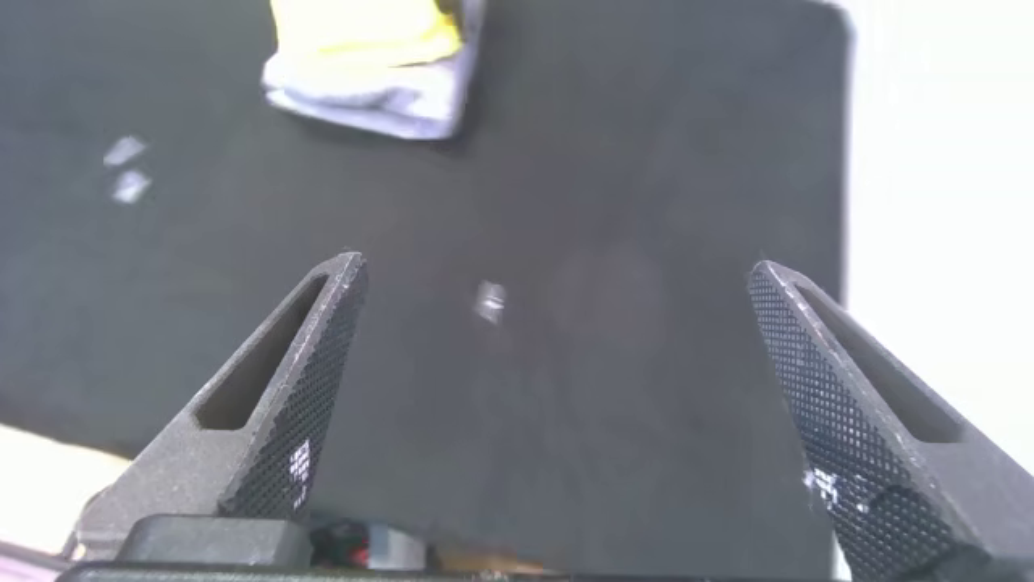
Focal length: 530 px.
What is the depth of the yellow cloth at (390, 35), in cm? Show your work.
Actual span ≈ 14.6 cm
Edge pixels: (278, 35), (459, 35)
Span in pixels = 459 - 278 = 181 px
Depth = focal length * actual span / span in pixels = 530 * 14.6 / 181 = 42.8 cm
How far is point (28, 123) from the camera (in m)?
0.446
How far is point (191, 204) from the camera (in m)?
0.427
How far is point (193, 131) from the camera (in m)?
0.450
